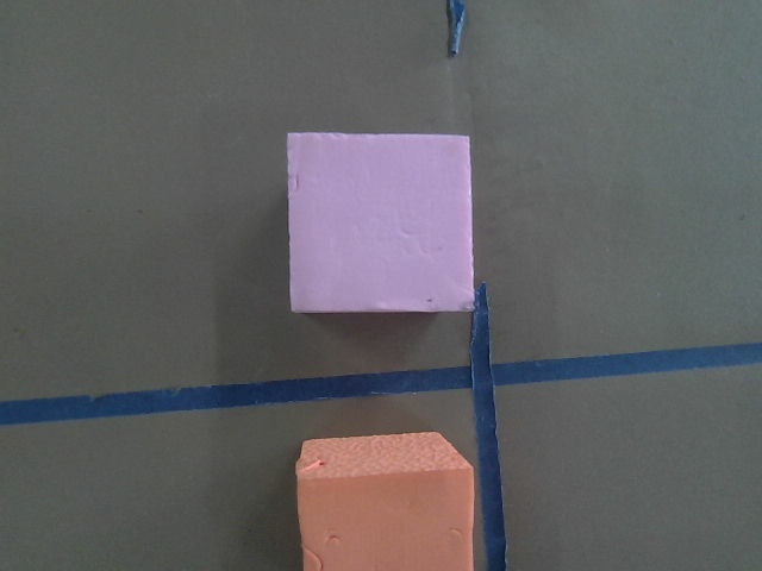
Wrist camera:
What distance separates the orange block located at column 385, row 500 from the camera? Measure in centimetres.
About 18.2 centimetres.
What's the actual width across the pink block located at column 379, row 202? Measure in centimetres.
About 6.1 centimetres.
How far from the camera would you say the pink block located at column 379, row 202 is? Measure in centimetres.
About 18.6 centimetres.
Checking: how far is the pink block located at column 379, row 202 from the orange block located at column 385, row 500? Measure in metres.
About 0.098 metres.
